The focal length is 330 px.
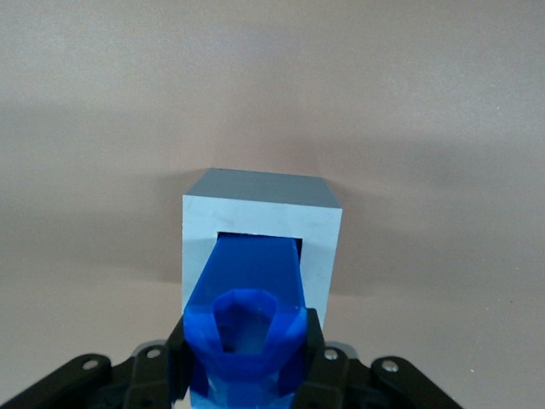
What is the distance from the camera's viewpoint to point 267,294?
13.4cm

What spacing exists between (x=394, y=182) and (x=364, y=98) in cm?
7.0

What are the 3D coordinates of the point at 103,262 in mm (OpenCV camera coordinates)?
(-149, 49, 280)

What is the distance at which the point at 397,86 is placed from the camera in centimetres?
24.0

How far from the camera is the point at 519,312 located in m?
0.301

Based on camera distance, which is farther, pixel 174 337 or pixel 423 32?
pixel 423 32

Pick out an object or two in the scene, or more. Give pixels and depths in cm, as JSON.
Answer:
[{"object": "bright-blue plastic block", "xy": [251, 290], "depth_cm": 13.5}, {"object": "light-gray plastic cube", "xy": [324, 234], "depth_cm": 18.9}]

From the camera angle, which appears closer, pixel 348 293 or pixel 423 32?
pixel 423 32

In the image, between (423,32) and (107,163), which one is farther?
(107,163)

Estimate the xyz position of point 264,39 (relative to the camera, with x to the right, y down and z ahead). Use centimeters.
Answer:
(-0.8, -11.6, 22.9)

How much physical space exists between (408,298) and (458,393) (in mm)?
131

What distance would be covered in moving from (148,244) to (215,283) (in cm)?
16.0

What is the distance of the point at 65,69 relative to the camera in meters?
0.234

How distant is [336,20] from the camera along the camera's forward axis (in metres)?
0.226

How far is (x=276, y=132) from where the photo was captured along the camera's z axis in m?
0.249

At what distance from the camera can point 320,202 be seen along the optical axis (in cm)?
19.3

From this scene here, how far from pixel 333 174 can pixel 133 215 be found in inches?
6.51

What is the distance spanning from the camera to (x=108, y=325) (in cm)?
30.0
